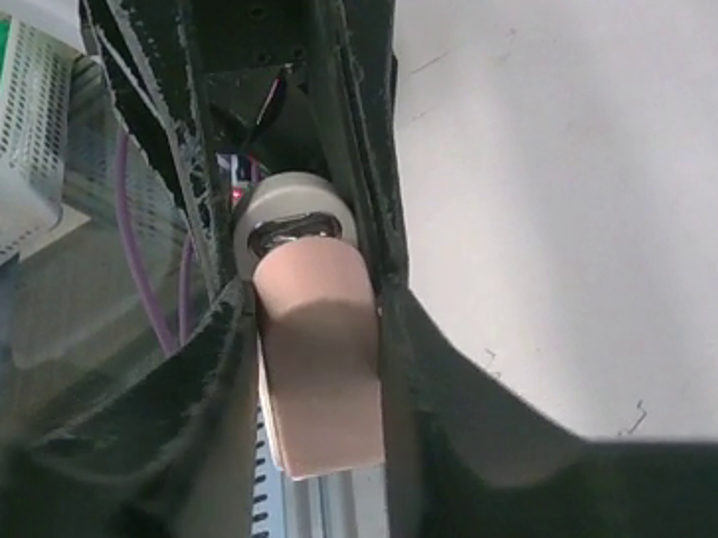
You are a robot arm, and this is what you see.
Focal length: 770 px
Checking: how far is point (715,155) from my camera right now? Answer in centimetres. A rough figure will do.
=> About 40 centimetres
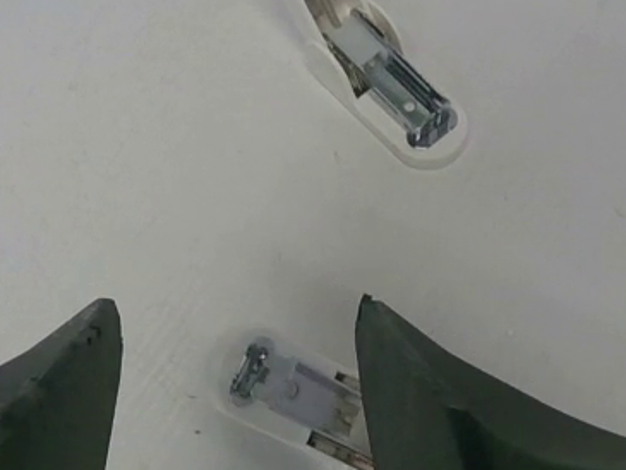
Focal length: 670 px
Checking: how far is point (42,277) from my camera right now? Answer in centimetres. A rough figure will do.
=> About 25 centimetres
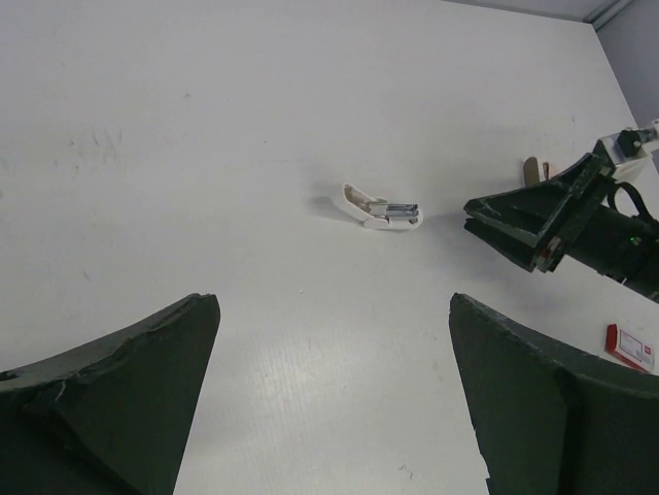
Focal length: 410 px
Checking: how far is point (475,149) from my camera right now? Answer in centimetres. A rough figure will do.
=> About 54 centimetres
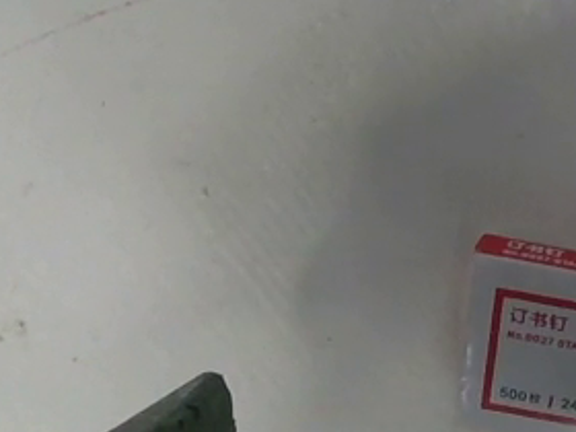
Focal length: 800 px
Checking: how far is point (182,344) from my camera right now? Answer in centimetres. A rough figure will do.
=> About 19 centimetres
